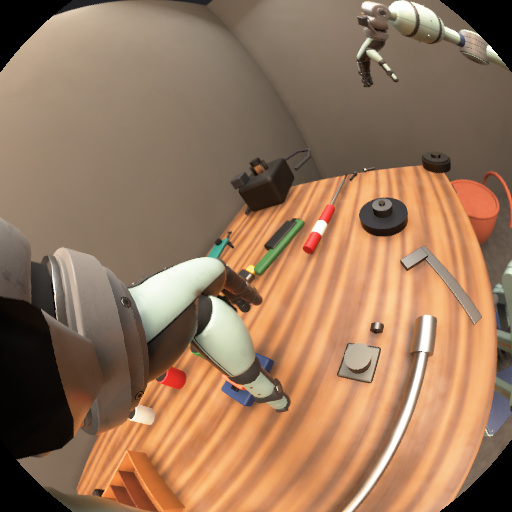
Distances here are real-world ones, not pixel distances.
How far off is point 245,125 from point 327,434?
120.3 centimetres

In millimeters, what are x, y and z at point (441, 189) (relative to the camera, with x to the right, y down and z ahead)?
(482, -173, 301)

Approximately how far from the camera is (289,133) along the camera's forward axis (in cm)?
121.7

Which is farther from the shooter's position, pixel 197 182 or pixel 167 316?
pixel 197 182

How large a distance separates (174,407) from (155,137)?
2.708 ft

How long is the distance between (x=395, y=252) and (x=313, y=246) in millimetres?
181

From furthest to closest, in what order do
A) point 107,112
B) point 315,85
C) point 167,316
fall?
point 315,85, point 107,112, point 167,316

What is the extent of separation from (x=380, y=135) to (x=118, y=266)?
70.00 inches

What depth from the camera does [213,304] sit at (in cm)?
8.8

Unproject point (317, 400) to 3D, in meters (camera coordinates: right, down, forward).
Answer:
(0.089, 0.209, 0.208)

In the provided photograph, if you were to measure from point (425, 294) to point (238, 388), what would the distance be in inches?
13.21

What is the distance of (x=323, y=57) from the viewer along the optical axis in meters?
0.747

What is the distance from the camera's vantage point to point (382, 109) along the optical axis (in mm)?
867

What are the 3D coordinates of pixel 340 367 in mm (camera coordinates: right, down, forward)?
(122, 160, 222)

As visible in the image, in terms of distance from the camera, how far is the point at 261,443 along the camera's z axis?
189 mm

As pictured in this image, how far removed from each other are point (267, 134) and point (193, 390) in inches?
50.08

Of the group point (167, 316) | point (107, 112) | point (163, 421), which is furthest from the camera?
point (107, 112)

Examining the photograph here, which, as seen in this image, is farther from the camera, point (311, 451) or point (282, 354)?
point (282, 354)

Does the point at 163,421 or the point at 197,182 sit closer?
the point at 163,421

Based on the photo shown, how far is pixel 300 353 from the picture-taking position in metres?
0.279

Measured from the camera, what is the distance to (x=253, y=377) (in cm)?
9.4

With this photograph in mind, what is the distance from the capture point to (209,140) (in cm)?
70.9

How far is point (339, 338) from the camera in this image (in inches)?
10.28
